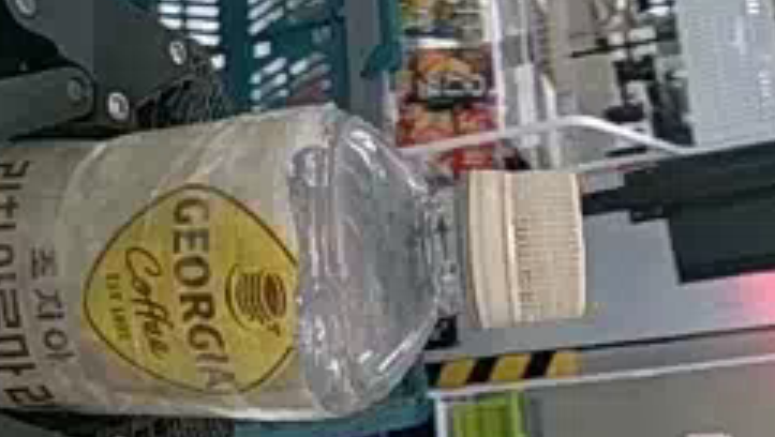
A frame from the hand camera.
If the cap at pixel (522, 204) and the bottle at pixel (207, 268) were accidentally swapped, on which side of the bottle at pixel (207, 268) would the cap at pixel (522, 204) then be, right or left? left
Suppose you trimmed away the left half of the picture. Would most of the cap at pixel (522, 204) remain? yes
